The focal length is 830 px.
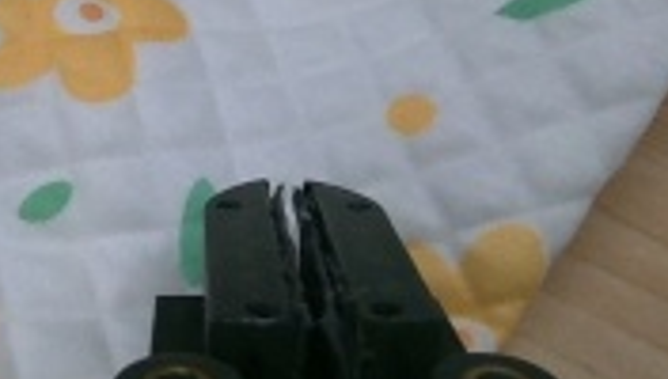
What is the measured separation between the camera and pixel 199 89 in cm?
11.9

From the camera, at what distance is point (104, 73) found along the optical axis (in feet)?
0.382

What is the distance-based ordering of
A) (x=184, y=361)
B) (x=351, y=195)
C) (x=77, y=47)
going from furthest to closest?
(x=77, y=47)
(x=351, y=195)
(x=184, y=361)

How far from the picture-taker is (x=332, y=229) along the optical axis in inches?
3.29

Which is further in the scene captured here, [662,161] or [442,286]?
[662,161]

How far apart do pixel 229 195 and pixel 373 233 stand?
0.018 metres

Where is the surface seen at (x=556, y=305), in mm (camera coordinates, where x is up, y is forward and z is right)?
(-16, 117, 29)

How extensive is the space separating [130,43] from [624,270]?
0.253ft

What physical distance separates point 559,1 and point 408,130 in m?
0.035

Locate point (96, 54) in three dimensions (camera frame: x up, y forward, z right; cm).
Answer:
(2.0, 11.8, -3.5)

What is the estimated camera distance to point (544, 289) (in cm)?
11.8

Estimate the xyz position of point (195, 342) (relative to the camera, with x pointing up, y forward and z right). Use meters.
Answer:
(-0.015, 0.077, -0.013)

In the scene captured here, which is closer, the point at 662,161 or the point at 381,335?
the point at 381,335

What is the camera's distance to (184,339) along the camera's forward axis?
0.077 m

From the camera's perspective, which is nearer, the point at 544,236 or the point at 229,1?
the point at 544,236

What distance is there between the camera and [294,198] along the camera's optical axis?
0.309 ft

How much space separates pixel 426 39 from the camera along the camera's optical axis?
117 millimetres

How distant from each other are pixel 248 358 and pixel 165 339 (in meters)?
0.010

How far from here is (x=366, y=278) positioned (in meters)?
0.076

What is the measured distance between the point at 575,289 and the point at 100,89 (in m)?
0.072

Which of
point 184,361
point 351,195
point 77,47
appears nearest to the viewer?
point 184,361

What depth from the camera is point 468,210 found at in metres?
0.096

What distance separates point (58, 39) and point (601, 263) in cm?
8.4
